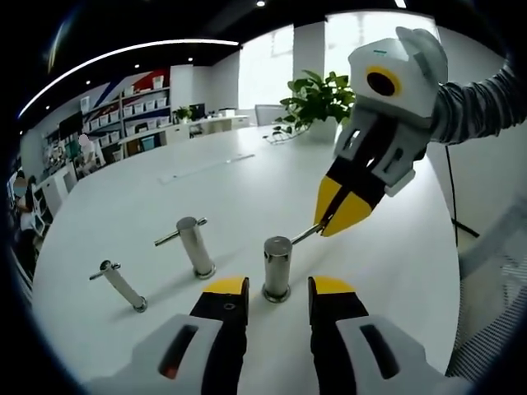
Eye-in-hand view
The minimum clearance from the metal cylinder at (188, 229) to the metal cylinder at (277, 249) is 54 millimeters.
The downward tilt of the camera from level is 29°.
